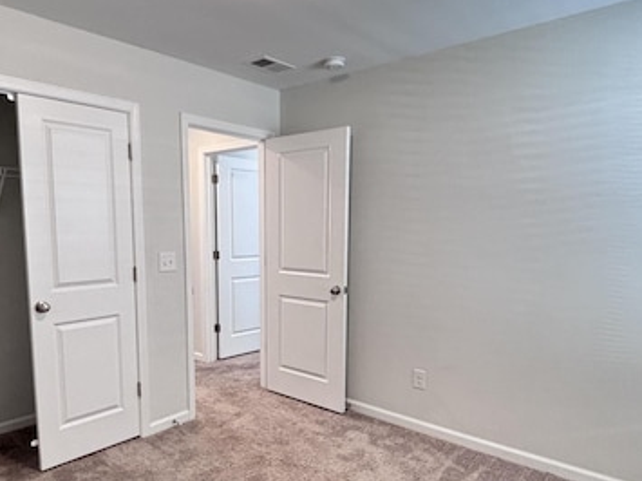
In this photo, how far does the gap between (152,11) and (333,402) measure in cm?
270

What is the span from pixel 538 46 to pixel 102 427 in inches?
129

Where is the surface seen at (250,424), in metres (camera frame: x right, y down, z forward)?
(-0.50, 1.28, 3.16)

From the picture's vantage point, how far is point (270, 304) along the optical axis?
12.4ft

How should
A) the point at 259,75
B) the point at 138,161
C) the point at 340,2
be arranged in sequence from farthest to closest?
the point at 259,75
the point at 138,161
the point at 340,2

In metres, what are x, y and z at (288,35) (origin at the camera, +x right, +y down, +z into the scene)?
(-0.20, -1.13, 2.76)

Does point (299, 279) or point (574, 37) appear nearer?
point (574, 37)

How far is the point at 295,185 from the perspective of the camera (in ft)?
11.7

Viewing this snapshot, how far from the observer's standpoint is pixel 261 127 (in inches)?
146

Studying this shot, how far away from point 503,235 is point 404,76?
121 centimetres

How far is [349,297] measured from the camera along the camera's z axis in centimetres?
346

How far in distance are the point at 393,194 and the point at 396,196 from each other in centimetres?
3

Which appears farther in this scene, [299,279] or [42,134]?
[299,279]

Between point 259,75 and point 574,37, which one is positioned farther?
point 259,75

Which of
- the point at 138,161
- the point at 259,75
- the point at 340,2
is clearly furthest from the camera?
the point at 259,75

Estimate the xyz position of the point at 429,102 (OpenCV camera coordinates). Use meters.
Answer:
(0.66, -0.85, 3.12)

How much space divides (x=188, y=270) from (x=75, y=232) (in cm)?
79

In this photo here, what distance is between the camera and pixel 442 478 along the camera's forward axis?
8.39 ft

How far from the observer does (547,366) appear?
8.80 feet

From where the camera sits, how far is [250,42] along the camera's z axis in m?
2.86

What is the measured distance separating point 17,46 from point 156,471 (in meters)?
2.36

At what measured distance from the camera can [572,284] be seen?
2611 mm

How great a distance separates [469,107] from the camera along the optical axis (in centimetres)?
297
